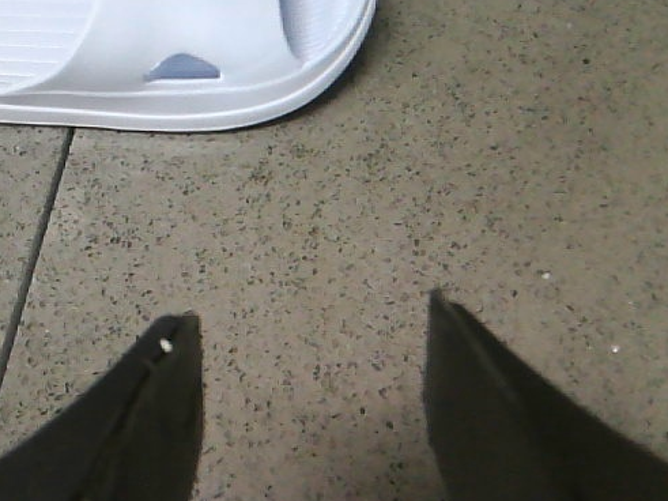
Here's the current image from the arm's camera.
the slipper seen at (x=173, y=21) sideways correction - Left 2.2 inches.
Image-frame vertical shift to point the gripper at the slipper seen at (x=173, y=21) - Up.
forward fingertip travel left to the slipper seen at (x=173, y=21) - 7.1 inches.
